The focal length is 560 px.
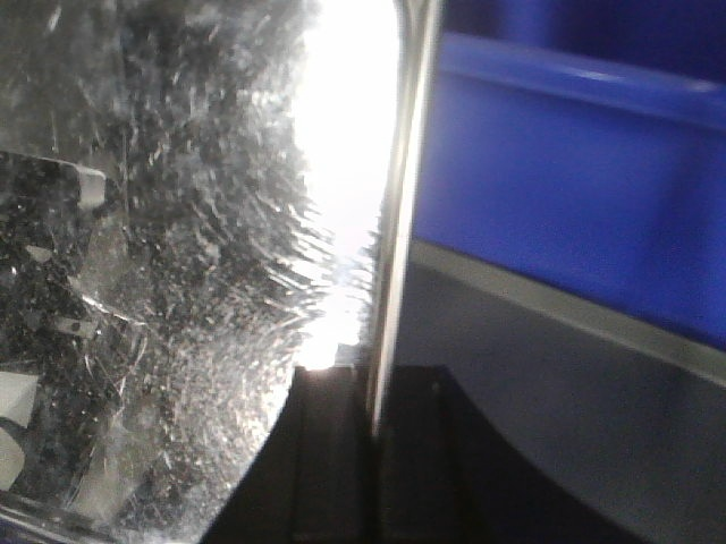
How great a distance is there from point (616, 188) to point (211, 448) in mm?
256

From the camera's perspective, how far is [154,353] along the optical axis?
14.7cm

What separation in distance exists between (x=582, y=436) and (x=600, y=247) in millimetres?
114

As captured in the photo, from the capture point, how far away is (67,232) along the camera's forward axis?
15.0 cm

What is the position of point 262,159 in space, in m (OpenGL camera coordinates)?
(-0.022, 0.022, -0.127)

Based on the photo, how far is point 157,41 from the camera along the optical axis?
127mm

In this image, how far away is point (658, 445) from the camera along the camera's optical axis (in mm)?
322

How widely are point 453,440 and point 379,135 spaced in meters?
0.06

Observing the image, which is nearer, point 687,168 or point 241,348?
point 241,348

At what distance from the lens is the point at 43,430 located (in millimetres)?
159

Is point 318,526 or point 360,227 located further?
point 360,227

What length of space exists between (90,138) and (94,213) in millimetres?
19

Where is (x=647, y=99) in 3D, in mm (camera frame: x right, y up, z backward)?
(125, 67, -244)

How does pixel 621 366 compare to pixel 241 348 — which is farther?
pixel 621 366

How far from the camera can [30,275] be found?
0.16 meters

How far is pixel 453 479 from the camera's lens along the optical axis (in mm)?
78

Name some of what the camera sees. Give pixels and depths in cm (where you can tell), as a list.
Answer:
- grey ledge (545, 307)
- silver tray (171, 285): 14.2 cm

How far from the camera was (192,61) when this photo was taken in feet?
0.42
